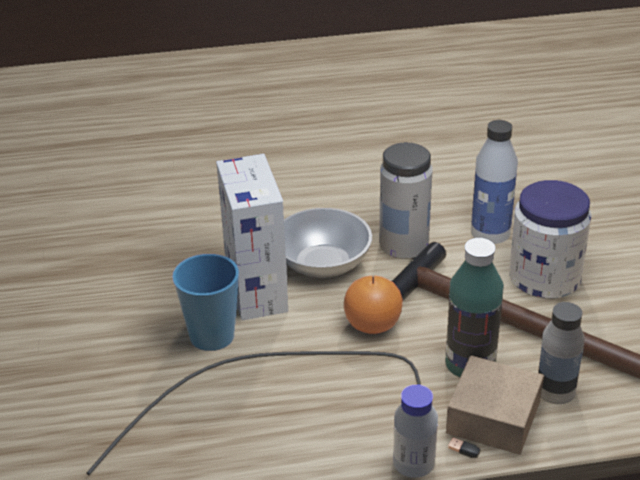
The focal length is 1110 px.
Question: Find the depth of the jar at <550, 239>.
Answer: 1.26 m

Question: Depth-wise, the bottle at <415, 432> or pixel <369, 207>: which comes first?
Answer: the bottle at <415, 432>

Question: Estimate depth: pixel <454, 355>.
Answer: 1.20 m

Question: The jar at <550, 239> to the USB stick at <464, 448>, how far?
Answer: 0.28 m

Question: I want to know how far the USB stick at <464, 448> is from the camera.
Answer: 1.12 m

Question: What's the range from the camera to pixel <314, 263>?
Answer: 1.37 m

